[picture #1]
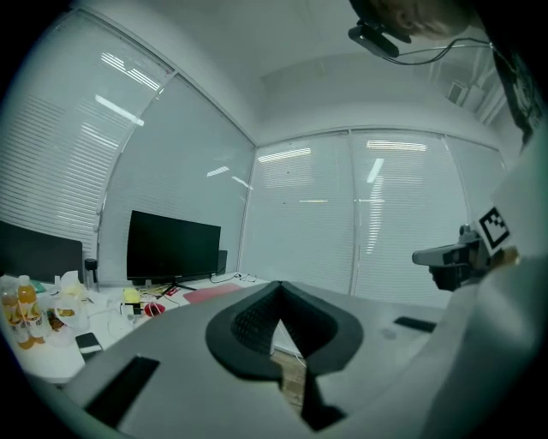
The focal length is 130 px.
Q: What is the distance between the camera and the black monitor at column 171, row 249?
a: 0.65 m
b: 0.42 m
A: a
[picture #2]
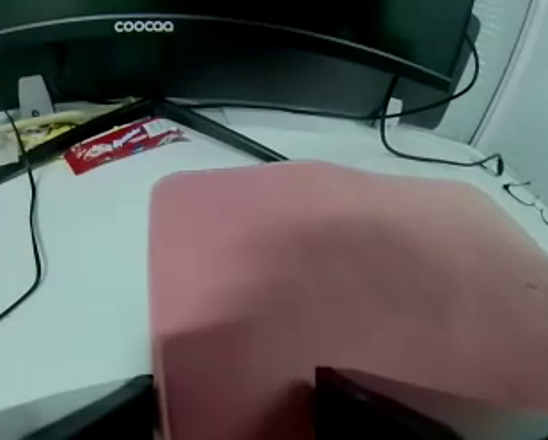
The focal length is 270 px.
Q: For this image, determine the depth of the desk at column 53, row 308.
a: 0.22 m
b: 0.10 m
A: b
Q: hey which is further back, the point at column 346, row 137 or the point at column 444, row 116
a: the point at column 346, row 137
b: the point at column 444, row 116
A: b
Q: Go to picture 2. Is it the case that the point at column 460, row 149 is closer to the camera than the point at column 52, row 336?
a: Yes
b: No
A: b
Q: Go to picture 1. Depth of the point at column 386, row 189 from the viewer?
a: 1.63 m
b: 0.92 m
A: b
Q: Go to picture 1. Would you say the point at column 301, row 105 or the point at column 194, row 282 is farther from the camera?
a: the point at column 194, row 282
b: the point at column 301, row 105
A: b
